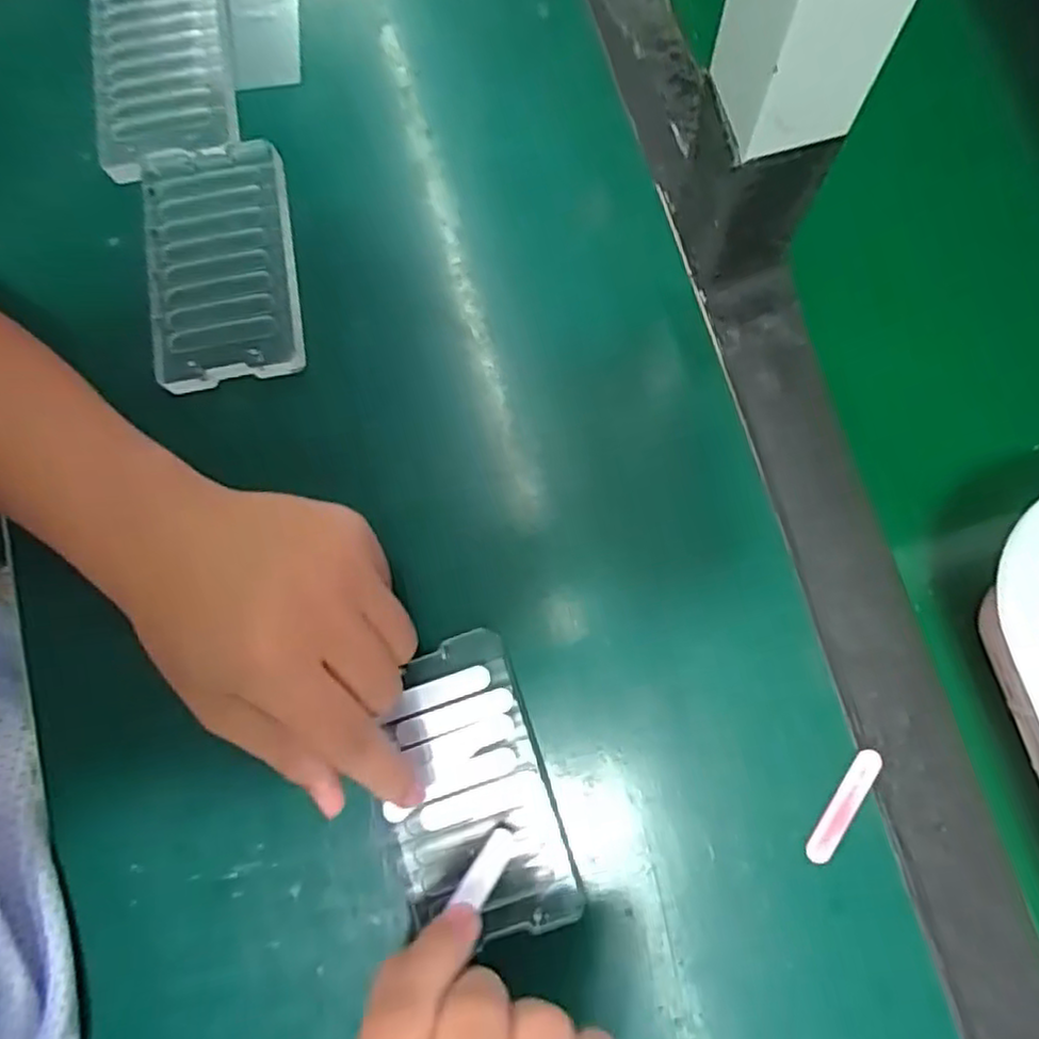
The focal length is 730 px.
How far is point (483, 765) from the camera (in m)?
0.296
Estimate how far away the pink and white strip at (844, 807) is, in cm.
30.1
